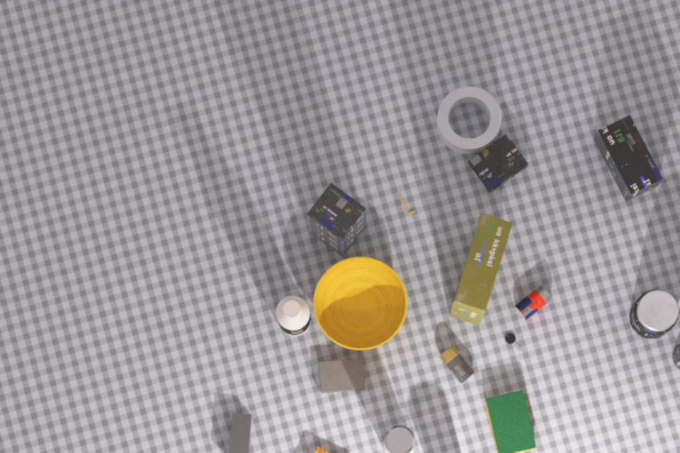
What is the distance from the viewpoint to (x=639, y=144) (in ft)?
13.000

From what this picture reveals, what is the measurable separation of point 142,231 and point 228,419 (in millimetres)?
371

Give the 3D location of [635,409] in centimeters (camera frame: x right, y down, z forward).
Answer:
(52.2, 32.4, 396.6)

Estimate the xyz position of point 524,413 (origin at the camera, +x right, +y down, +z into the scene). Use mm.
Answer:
(323, 327, 3929)

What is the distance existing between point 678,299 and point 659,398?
0.596 feet

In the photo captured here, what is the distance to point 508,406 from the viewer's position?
3931mm

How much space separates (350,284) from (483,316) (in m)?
0.277

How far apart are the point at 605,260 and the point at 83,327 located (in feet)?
3.083

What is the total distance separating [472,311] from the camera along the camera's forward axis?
12.579 feet

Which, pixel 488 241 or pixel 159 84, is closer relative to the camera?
pixel 488 241

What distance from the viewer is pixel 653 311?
3.887 m

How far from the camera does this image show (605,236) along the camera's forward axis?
4.017 m

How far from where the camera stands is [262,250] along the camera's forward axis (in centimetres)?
401.9

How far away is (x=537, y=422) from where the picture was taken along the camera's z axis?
3.964 meters

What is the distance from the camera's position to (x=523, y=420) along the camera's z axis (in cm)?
392.7
